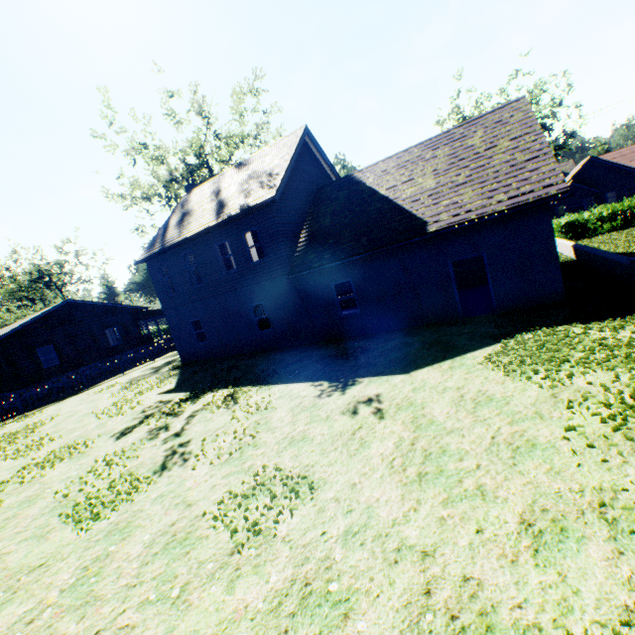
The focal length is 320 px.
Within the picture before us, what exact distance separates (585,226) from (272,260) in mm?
24349

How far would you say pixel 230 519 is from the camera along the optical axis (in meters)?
4.74

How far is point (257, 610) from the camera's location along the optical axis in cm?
333

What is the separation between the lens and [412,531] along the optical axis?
3.72 m

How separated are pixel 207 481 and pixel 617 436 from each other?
6527 millimetres

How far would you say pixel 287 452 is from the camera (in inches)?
245

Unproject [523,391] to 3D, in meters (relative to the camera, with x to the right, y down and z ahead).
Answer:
(3.86, 1.39, 5.96)

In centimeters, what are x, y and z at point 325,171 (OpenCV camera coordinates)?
(54, -941, 2042)

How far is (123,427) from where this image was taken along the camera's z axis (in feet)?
35.6

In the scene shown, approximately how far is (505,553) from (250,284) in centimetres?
1480

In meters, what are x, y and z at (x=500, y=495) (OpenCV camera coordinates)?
(2.23, 2.16, 3.86)

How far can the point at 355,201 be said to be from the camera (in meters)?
15.5

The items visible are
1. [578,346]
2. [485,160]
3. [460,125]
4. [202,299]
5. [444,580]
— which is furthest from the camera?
[202,299]

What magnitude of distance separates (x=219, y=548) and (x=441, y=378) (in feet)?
18.3

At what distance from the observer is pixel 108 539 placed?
518cm

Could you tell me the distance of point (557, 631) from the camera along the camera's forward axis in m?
2.49

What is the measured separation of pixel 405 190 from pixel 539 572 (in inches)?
538

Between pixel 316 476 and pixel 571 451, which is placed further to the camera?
pixel 316 476

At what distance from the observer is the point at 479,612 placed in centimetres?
275

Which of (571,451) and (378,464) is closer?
(571,451)

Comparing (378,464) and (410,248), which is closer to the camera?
(378,464)

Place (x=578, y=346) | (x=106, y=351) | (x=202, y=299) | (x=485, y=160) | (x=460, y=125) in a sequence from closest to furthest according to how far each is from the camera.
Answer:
(x=578, y=346), (x=485, y=160), (x=460, y=125), (x=202, y=299), (x=106, y=351)

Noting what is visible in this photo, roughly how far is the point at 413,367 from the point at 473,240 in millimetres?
5583
